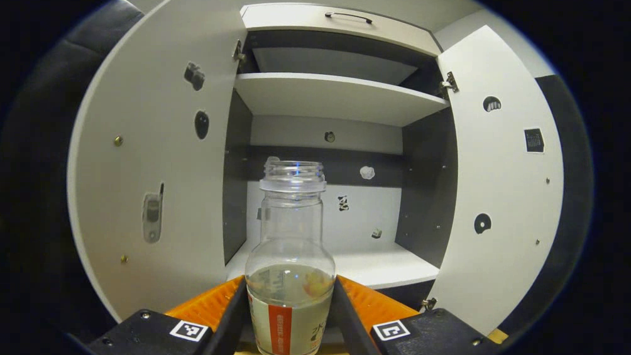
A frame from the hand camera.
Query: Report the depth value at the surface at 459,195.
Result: I'd estimate 33.5 centimeters.
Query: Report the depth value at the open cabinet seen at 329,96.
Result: I'd estimate 43.3 centimeters.
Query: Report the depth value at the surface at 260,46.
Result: I'd estimate 40.2 centimeters.
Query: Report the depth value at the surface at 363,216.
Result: I'd estimate 60.2 centimeters.
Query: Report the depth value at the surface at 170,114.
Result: I'd estimate 14.2 centimeters.
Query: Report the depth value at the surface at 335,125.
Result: I'd estimate 59.7 centimeters.
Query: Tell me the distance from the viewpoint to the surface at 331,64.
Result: I'd say 51.5 centimeters.
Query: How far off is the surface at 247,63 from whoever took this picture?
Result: About 38.5 centimeters from the camera.
